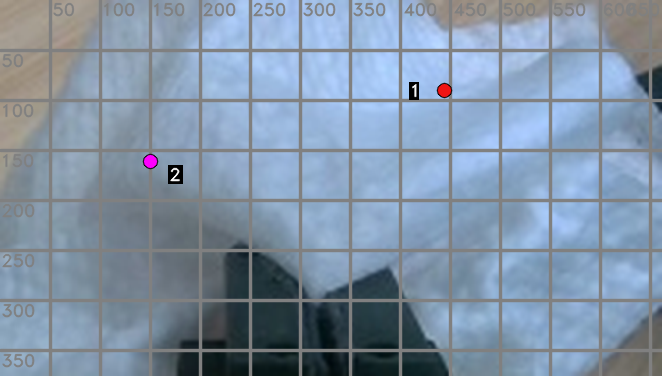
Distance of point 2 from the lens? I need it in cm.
Relative to the camera, point 2 sits at a depth of 10.5 cm.
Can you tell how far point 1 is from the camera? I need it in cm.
Point 1 lies at roughly 12.9 cm from the camera.
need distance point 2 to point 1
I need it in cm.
As the crow flies, point 2 to point 1 is 5.1 cm.
